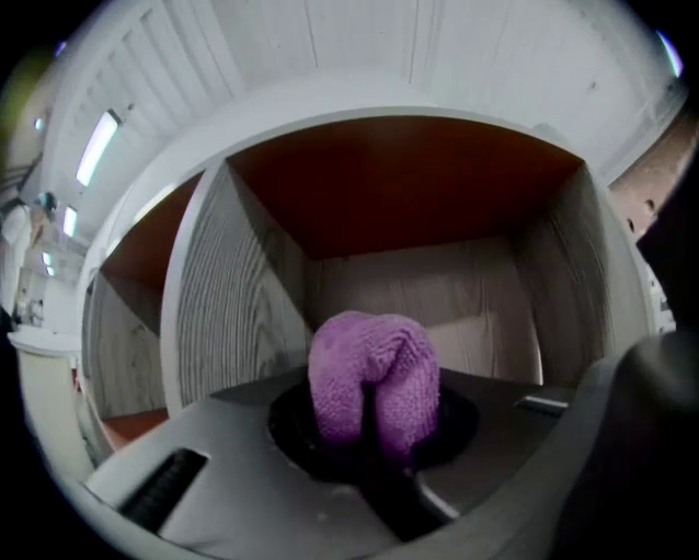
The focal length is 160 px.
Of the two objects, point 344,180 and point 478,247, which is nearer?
point 344,180

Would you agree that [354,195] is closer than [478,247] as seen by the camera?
Yes

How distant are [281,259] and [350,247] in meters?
0.072

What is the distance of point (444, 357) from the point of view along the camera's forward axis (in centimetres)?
13.9

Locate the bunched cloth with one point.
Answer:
[376,372]

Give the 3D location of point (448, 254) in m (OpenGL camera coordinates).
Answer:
(0.110, 0.028, -0.164)

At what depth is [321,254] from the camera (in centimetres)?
17.0

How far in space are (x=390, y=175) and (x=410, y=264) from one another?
9.6 cm

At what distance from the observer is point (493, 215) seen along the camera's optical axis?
0.131 m

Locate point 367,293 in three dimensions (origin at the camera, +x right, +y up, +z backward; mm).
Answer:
(18, -13, -160)

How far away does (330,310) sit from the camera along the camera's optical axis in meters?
0.157

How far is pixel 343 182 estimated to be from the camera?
0.305 ft

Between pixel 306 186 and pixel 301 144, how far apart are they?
28mm

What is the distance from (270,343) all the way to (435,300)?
14.8 centimetres

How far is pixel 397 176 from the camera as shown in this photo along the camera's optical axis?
0.302 feet

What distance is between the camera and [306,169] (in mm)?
80

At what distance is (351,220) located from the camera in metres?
0.129
